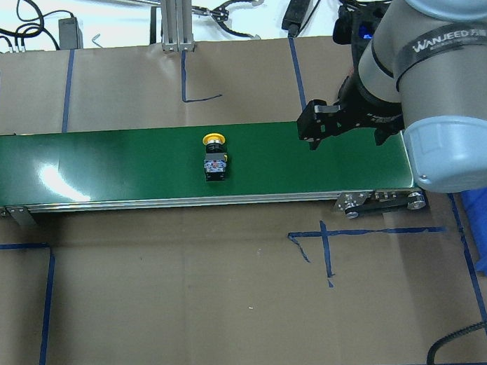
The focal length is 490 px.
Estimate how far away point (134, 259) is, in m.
0.874
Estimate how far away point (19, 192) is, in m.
0.867
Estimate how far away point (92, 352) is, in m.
0.805
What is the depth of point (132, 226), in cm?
90.3
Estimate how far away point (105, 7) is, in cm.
124.9
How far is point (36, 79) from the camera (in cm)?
105.8
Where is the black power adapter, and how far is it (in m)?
(297, 8), 1.198 m
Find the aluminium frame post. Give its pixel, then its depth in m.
(176, 10), 0.971 m
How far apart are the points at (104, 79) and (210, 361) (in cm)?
63.6
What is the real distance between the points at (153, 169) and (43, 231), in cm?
23.6
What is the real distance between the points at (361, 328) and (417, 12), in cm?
53.1
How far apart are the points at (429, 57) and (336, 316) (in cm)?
50.3
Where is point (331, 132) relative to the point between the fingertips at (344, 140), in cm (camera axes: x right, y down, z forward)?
-4.0, 0.4, -6.8
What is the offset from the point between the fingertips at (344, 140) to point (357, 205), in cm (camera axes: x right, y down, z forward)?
8.2, 7.8, 17.0
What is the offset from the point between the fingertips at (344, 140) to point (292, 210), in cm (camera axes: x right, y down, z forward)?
-2.3, 8.3, 20.9
